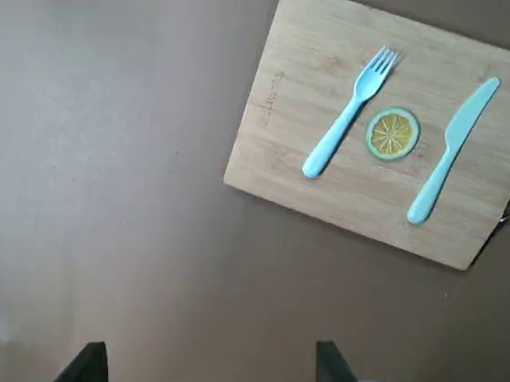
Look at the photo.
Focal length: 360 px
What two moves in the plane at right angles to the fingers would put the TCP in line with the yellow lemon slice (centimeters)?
19.4 centimeters to the right; 13.2 centimeters up
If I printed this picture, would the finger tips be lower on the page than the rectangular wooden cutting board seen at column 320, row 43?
Yes
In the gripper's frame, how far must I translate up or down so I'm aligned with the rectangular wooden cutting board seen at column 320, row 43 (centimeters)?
22.6 centimeters up
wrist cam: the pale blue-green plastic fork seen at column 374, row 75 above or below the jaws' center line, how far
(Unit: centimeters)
18.9 centimeters up
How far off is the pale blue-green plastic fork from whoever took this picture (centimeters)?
39.6 centimeters
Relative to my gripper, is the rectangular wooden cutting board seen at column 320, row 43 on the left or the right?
Right
